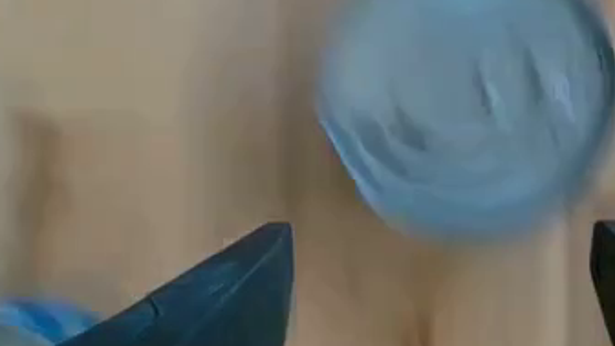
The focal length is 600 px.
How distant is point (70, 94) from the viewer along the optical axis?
198 mm

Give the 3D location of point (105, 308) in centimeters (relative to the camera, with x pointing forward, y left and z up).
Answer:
(19.7, 6.1, -4.2)

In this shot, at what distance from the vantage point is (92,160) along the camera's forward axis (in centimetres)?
19.7

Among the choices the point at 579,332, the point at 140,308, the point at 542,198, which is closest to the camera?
the point at 140,308

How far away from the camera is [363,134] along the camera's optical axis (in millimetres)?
162

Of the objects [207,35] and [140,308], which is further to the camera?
[207,35]

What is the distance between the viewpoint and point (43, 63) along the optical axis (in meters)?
0.20

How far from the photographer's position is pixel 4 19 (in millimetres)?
200

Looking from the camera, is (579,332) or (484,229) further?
(579,332)

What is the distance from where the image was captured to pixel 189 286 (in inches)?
3.18

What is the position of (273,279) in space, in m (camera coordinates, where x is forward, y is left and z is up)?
(0.093, 0.005, -0.016)

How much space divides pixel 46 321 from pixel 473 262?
132mm

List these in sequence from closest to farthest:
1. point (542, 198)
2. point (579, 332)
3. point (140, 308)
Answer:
point (140, 308) → point (542, 198) → point (579, 332)

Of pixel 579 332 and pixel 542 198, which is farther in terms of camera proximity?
pixel 579 332

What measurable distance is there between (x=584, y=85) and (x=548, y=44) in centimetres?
1.5

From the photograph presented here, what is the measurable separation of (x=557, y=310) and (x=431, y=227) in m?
0.06

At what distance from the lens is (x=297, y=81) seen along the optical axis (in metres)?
0.19

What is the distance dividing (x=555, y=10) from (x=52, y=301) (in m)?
0.17

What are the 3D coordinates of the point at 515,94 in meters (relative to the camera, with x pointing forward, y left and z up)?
(0.160, -0.059, 0.022)

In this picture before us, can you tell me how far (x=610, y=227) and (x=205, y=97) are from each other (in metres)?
0.13

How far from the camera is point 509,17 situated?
161mm

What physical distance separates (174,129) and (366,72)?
0.07 m

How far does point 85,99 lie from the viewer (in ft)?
0.65
